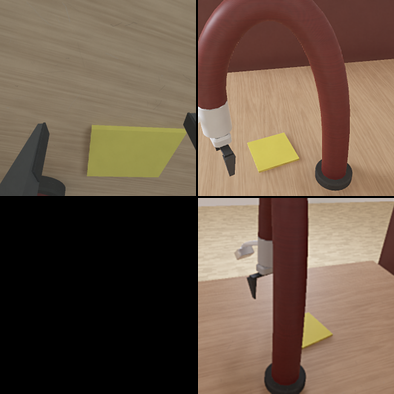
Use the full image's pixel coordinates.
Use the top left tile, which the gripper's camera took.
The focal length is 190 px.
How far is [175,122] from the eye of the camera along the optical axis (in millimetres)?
211

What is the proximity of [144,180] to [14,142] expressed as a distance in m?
0.210

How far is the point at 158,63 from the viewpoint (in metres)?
0.159

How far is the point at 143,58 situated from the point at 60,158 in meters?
0.177

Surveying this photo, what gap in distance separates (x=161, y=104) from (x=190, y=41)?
69 mm

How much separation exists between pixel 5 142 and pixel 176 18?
223 mm

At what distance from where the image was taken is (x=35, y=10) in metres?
0.130

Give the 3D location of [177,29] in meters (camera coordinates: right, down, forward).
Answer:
(0.060, -0.051, 0.140)

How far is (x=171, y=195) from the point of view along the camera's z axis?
349 mm

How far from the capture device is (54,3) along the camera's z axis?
127 millimetres

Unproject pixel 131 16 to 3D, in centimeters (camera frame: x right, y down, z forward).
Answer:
(2.4, -5.8, 13.3)

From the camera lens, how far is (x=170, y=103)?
0.190 meters

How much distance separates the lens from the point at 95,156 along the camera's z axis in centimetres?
24.4

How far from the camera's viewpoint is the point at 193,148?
24.7cm
